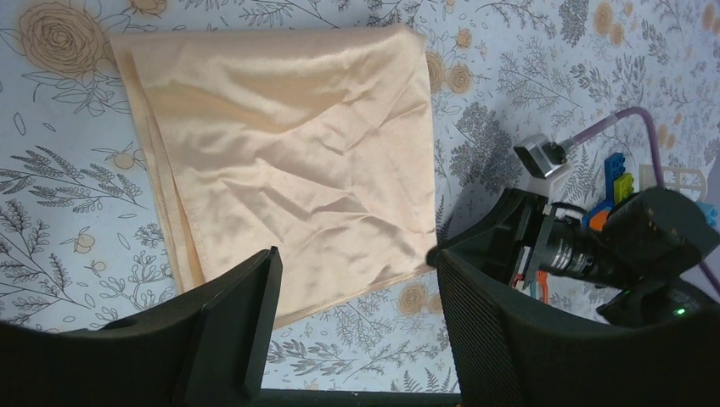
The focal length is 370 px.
### Could you estimate how far the blue block at (615, 160) is from the camera?
Estimated at 53.0 cm.

### Test: the cloth at (284, 114) width greater than 50 cm?
no

### i need the depth for the cloth at (284, 114)
29.0 cm, roughly.

